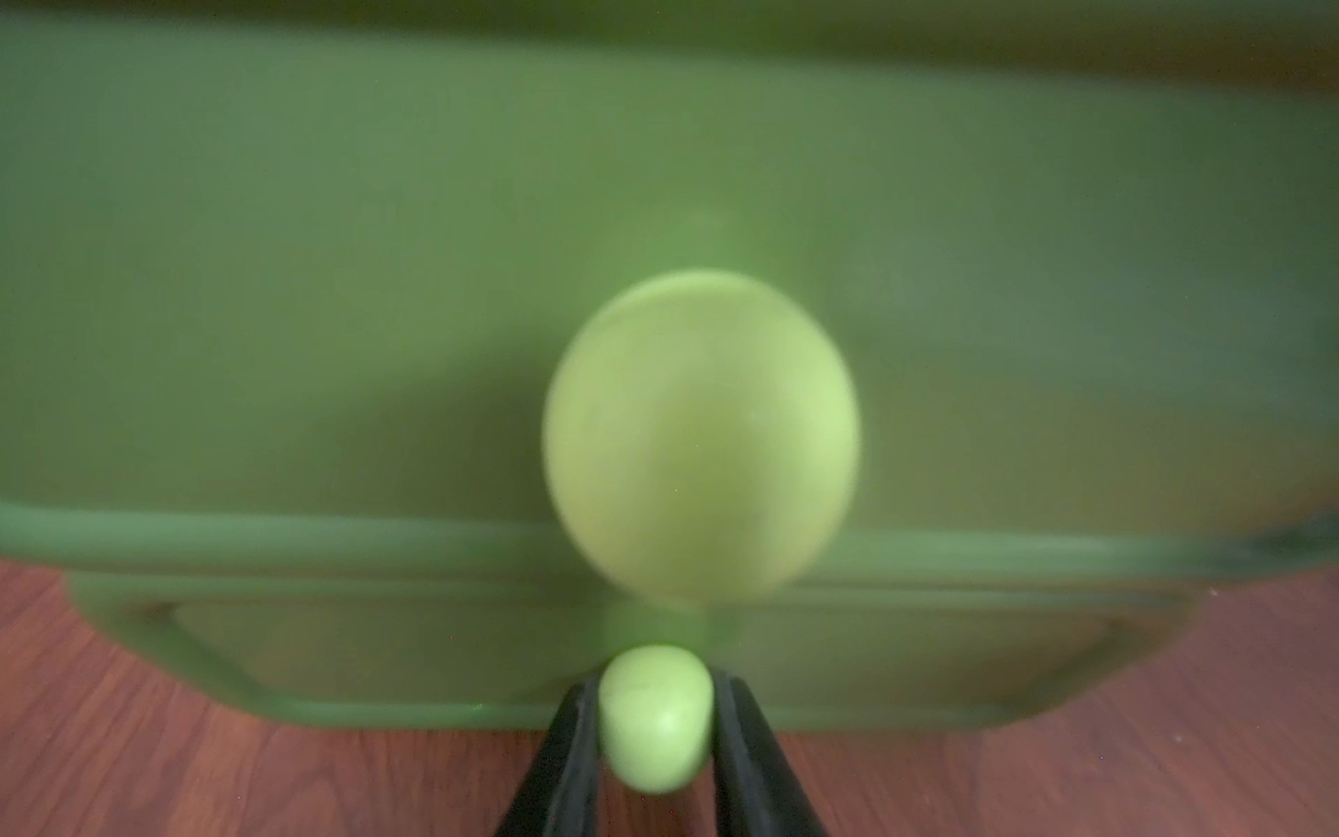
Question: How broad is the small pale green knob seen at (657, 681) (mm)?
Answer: 20 millimeters

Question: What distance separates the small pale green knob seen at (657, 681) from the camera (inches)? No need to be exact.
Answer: 3 inches

